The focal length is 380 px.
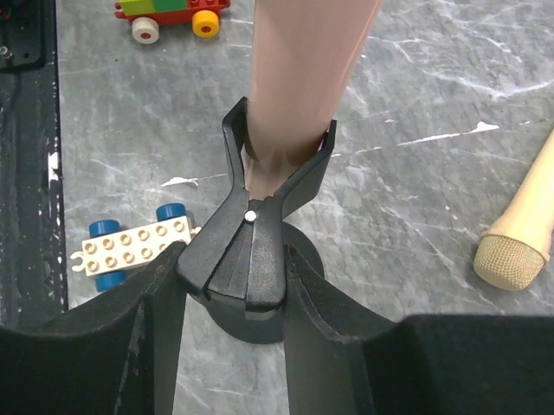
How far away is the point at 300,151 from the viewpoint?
14.3 centimetres

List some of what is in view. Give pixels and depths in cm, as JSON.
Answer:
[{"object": "brick car", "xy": [135, 253], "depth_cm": 31.6}, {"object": "yellow microphone", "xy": [546, 199], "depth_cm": 32.3}]

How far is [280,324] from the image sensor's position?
32.7 centimetres

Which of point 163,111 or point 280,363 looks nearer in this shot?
point 280,363

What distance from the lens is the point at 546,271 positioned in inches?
13.68

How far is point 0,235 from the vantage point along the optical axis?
13.48 inches

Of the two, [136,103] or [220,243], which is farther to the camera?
[136,103]

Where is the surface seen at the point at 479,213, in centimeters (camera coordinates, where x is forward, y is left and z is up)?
(35.8, -18.5, -0.6)

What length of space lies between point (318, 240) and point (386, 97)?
0.161 meters

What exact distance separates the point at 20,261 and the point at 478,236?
427mm

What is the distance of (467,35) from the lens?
1.312 ft

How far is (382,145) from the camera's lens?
37.1 centimetres

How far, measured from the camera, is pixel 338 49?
105 millimetres

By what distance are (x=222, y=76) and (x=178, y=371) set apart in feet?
0.946

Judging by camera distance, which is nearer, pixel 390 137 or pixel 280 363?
pixel 280 363

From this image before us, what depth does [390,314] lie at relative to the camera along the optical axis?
337 mm

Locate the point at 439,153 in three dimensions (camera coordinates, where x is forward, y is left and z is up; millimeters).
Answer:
(371, -154, 52)

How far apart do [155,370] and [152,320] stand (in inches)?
0.52
